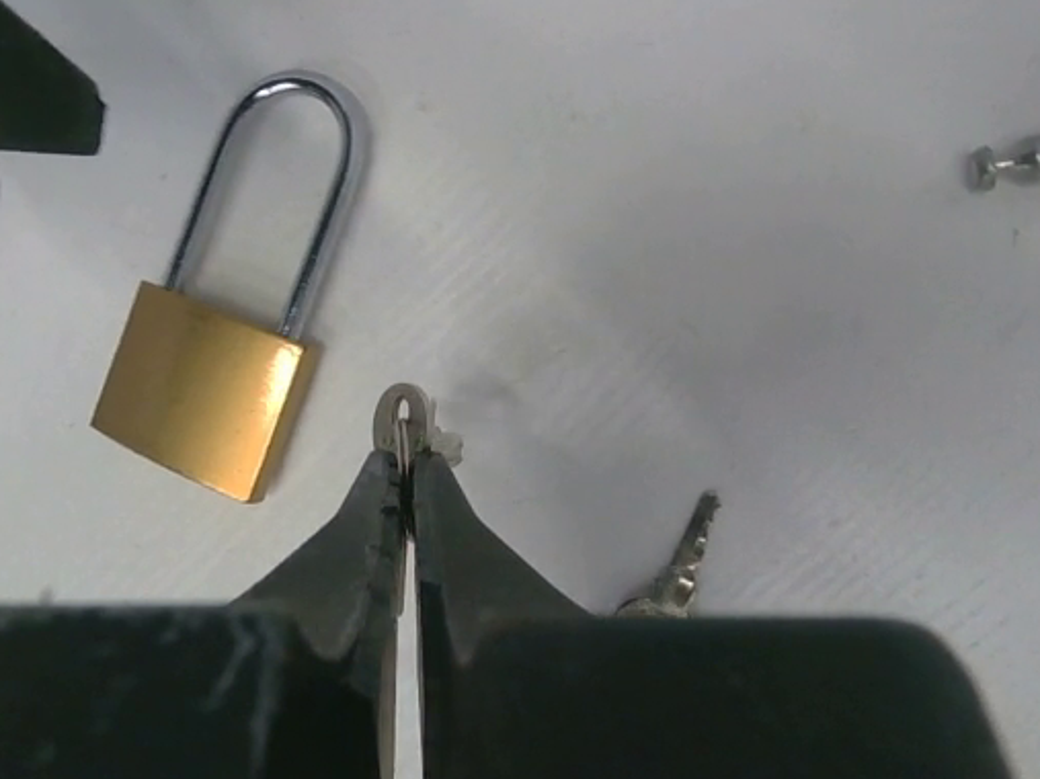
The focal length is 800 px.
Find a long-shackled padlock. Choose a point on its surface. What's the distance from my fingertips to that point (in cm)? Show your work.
Where the fingertips would meet: pixel (409, 469), depth ≈ 14.9 cm
Long-shackled padlock: pixel (202, 390), depth ≈ 21.3 cm
Forward = object depth − fingertip depth = 21.3 − 14.9 = 6.4 cm
Right of the fingertips ≈ -5.6 cm
Down from the fingertips ≈ -1.3 cm
Distance = √(forward² + right² + down²) = √(6.4² + (-5.6)² + (-1.3)²) = 8.6 cm
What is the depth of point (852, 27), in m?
0.18
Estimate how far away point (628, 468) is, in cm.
19.2
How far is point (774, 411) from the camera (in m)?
0.18
